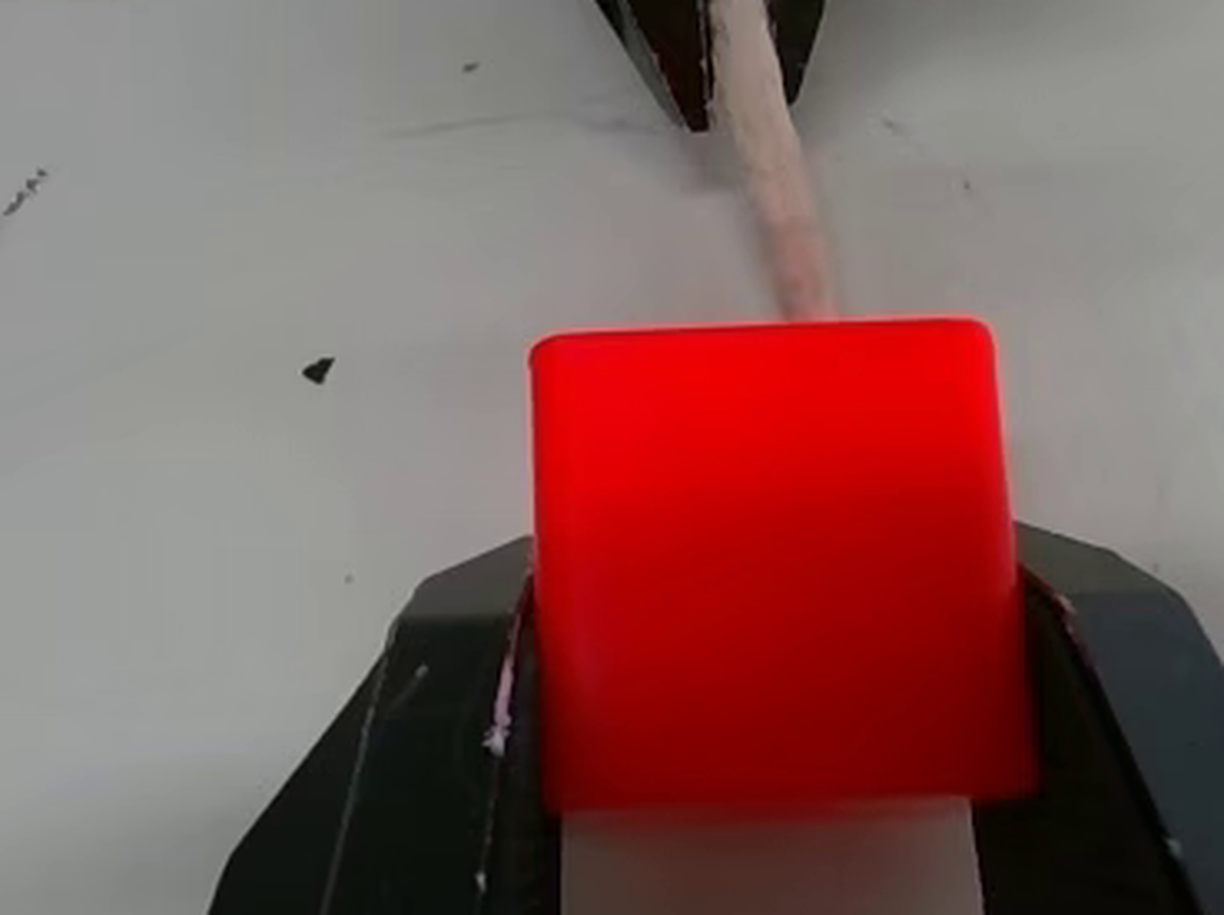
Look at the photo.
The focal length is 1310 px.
Question: What width must the gripper clear to close on the small red plastic block @ (x=777, y=555)?
Answer: 2.8 centimetres

Question: Estimate depth: the small red plastic block @ (x=777, y=555).
Answer: 7.8 centimetres

